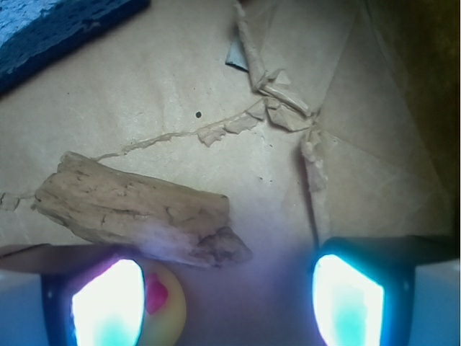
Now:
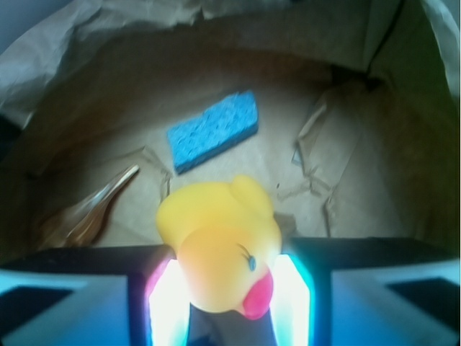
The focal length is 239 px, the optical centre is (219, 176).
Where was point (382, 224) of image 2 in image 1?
[408, 182]
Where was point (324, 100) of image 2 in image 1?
out of view
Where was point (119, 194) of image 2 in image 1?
out of view
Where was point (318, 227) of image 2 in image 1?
[288, 195]
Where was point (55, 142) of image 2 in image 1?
out of view
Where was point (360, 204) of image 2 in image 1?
[366, 145]
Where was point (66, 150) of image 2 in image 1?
out of view
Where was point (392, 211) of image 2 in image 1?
[422, 156]
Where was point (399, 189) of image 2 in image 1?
[431, 113]
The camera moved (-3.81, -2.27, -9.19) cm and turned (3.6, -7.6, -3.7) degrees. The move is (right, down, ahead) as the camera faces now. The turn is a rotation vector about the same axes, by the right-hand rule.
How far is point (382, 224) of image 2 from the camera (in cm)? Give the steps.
In image 1: (408, 182)
Lens distortion: too large to triangulate
Depth ≈ 16.5 cm
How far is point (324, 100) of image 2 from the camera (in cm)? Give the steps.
In image 1: out of view, so can't triangulate
Depth ≈ 17.6 cm
